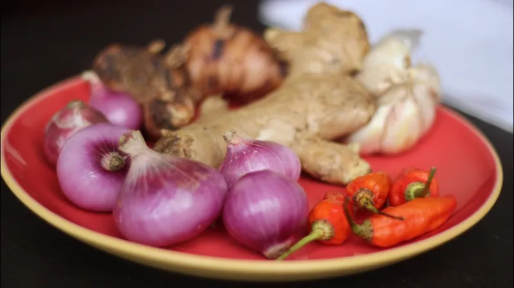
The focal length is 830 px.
Question: How far should the jaws open to grab the red onion @ (x=166, y=196)? Use meters. Roughly is fine. Just the number.
Answer: 0.03

Question: Before I go further, how long is the red chili pepper @ (x=411, y=224)? Use meters. Roughly is fine. Just the number.
Answer: 0.04

Question: Give me the depth of the red chili pepper @ (x=411, y=224). Use meters. Roughly is fine. Just the number.
Answer: 0.29

Question: Hey, how wide's the garlic clove @ (x=389, y=61)? Use meters. Roughly is fine. Just the number.
Answer: 0.02

Question: I'm curious how wide the ginger root @ (x=299, y=104) is. Use meters. Roughly is fine. Just the number.
Answer: 0.07

Question: Quick one: depth of the ginger root @ (x=299, y=104)? Use meters. Roughly is fine. Just the number.
Answer: 0.35

Question: Which is more close to camera, the garlic clove @ (x=389, y=61) or the red onion @ (x=166, y=196)?
Answer: red onion

Question: How long is the garlic clove @ (x=389, y=61) please? Use meters. Roughly is fine. Just the number.
Answer: 0.03

